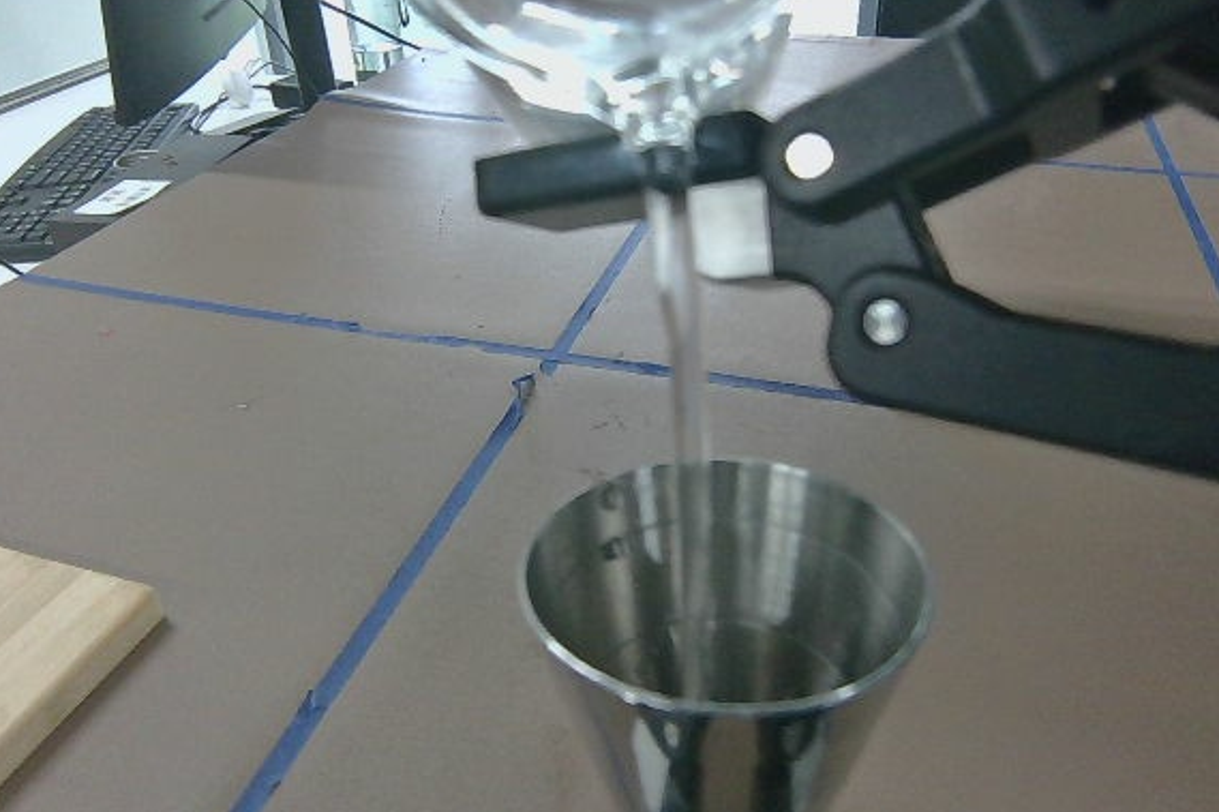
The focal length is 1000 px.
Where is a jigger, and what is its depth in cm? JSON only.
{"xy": [723, 774], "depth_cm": 15.6}
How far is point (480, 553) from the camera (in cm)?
44.8
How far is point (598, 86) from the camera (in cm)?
11.8
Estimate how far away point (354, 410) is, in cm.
54.6
